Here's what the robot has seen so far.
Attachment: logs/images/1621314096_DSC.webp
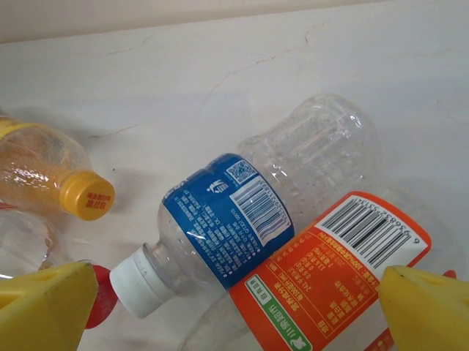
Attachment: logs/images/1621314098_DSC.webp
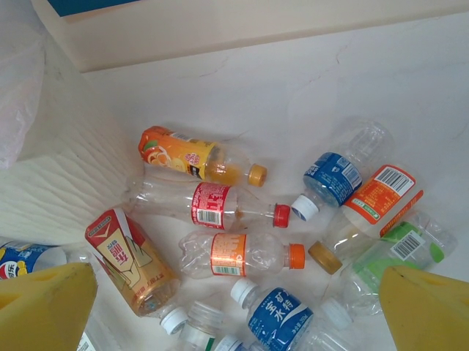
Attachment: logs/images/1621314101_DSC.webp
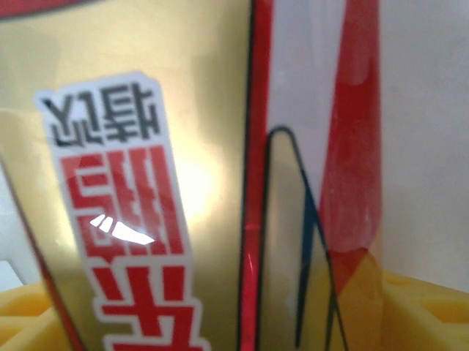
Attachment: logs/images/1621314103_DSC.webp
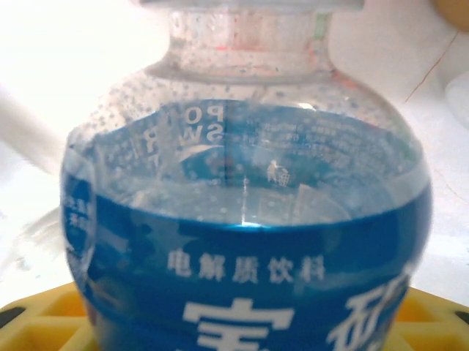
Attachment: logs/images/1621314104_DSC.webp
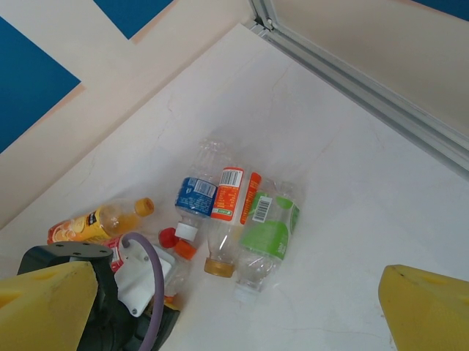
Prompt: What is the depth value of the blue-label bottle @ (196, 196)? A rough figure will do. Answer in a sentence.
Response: It's about 17 in away.

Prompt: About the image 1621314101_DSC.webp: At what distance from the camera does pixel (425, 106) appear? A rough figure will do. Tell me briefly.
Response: 3 in.

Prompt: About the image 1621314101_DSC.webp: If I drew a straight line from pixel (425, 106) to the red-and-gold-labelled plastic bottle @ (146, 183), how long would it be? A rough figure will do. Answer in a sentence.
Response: I get 3 in.

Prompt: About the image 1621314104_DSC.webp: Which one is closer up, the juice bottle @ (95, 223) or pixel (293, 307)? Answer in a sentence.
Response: Pixel (293, 307) is closest.

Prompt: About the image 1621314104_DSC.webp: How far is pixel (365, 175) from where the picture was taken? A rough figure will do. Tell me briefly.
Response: Roughly 15 in.

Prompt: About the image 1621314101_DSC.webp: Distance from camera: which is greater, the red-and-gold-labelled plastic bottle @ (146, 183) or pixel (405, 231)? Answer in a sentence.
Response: That would be pixel (405, 231).

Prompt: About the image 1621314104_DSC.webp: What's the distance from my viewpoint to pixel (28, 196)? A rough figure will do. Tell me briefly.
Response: About 27 in.

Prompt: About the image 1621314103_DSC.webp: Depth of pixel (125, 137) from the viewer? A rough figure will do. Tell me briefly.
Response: Estimated at 8 in.

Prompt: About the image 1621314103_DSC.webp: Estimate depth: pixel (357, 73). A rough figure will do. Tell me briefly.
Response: Depth: 7 in.

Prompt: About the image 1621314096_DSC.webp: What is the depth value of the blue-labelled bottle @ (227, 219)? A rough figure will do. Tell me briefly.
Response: Roughly 5 in from the viewpoint.

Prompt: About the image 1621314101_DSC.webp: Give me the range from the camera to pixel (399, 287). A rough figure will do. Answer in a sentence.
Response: That's 3 in.

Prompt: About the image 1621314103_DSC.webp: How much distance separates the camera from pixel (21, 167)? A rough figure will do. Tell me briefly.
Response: Roughly 9 in from the viewpoint.

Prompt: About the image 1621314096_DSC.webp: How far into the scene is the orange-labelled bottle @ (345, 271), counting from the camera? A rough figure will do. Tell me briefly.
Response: About 4 in from the camera.

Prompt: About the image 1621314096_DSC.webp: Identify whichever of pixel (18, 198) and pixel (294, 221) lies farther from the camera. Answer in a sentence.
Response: Pixel (18, 198) is further.

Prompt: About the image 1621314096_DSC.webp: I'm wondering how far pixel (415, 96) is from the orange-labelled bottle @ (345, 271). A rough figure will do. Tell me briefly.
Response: Around 8 in, point to point.

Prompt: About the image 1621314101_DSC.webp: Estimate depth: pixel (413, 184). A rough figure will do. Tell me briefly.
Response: Somewhere near 4 in.

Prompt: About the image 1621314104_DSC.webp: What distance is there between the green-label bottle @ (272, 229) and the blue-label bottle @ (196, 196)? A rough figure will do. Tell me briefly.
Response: ~5 in

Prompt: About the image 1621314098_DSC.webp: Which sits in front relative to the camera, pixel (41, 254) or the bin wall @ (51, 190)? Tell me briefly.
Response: the bin wall @ (51, 190)

